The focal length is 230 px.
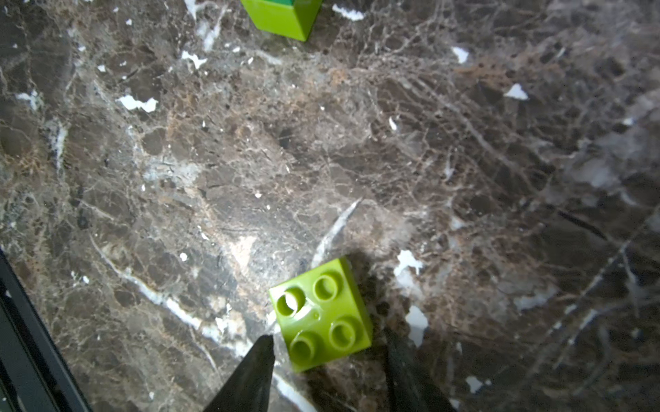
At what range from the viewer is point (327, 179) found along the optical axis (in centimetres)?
11.2

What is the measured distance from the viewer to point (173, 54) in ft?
0.46

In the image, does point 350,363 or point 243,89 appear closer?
point 350,363

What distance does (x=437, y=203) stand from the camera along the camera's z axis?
100mm

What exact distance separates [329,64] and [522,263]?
4.70 inches

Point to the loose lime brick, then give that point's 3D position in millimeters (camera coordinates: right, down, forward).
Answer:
(319, 314), at (-3, 37, 88)

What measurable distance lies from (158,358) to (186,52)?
16.4 centimetres

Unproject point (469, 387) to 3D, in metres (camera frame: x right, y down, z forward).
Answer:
(0.056, 0.065, 0.092)

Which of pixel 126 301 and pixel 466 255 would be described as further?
pixel 126 301

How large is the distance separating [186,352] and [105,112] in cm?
15.0

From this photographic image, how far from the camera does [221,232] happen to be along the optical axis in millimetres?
122

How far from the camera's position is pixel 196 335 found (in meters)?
0.12

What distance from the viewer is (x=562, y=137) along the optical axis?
0.09 m

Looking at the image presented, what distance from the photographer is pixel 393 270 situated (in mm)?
102

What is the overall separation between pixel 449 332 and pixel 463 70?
0.11 m

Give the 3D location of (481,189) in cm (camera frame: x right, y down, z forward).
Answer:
(6.5, -0.9, 9.7)

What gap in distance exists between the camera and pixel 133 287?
0.434 ft

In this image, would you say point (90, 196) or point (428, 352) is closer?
point (428, 352)
